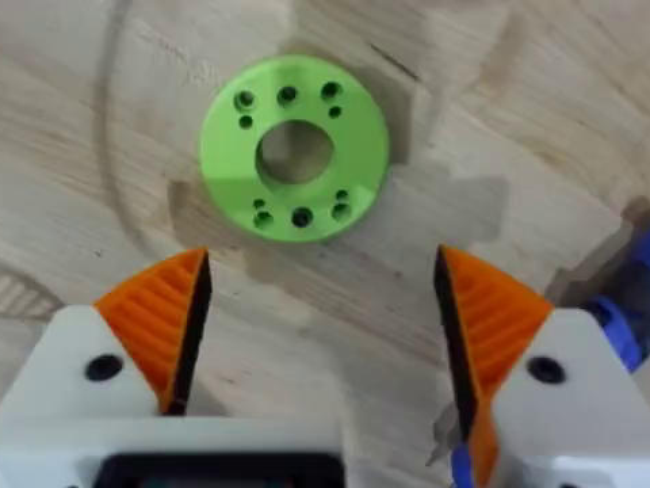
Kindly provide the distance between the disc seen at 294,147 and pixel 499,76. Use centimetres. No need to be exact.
10 cm.
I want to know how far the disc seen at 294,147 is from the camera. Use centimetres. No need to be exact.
24 cm.
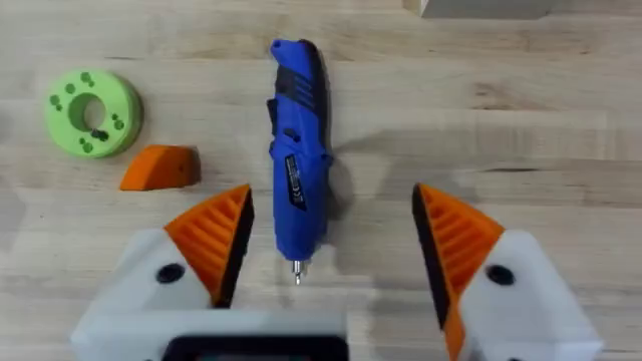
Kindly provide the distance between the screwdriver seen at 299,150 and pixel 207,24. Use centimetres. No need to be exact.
17 cm.
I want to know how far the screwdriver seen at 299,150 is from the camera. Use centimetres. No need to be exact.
33 cm.
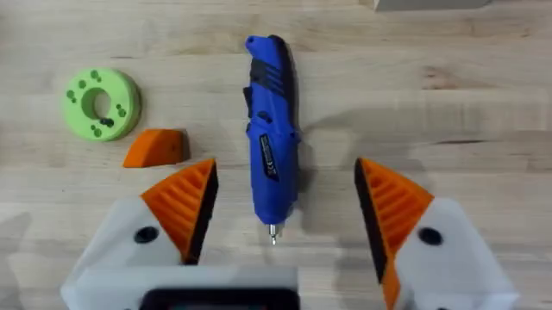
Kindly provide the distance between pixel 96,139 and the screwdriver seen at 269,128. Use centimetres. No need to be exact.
21 cm.
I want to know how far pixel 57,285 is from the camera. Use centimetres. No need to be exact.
40 cm.
